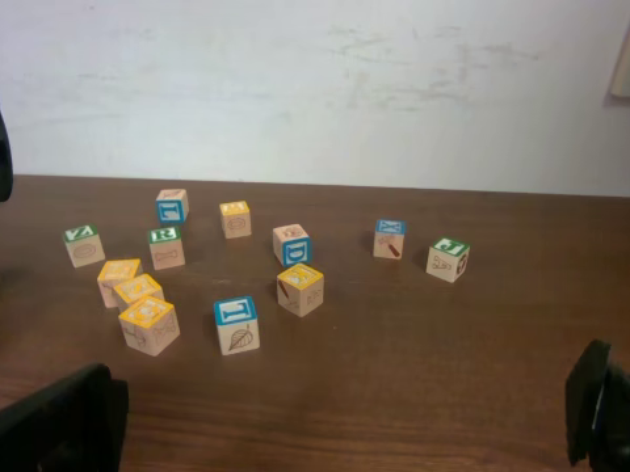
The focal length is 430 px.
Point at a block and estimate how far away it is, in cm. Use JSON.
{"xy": [236, 315], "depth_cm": 32.8}
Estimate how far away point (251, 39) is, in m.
0.54
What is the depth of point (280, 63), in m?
0.55
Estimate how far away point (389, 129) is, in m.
0.58
